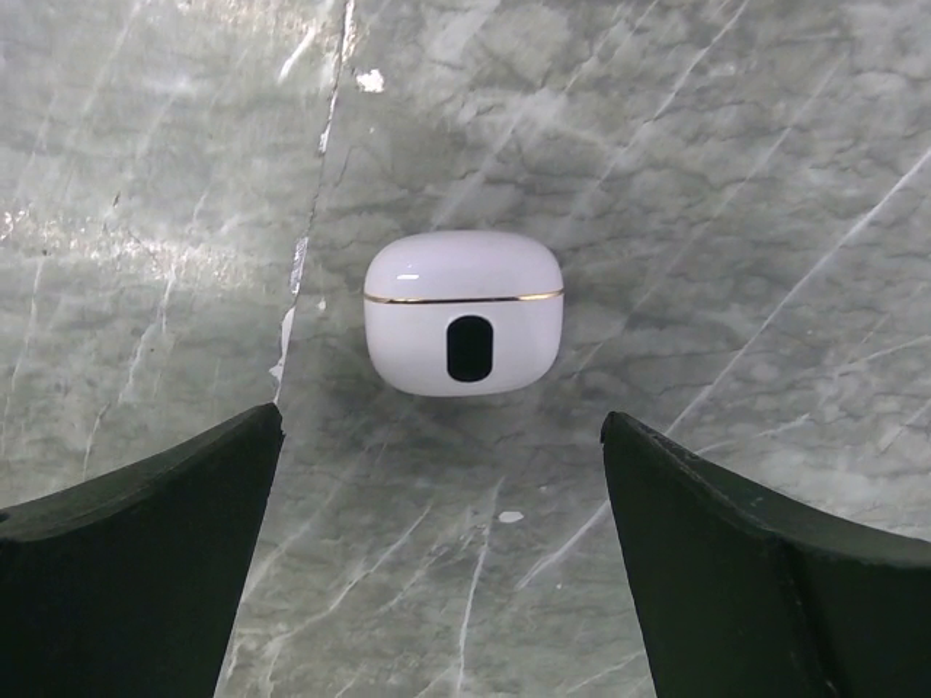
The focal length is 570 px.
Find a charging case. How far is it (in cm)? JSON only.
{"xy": [463, 304], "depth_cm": 14.4}
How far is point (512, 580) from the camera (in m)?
0.208
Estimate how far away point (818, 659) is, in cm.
6.2
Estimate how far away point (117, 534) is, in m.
0.079
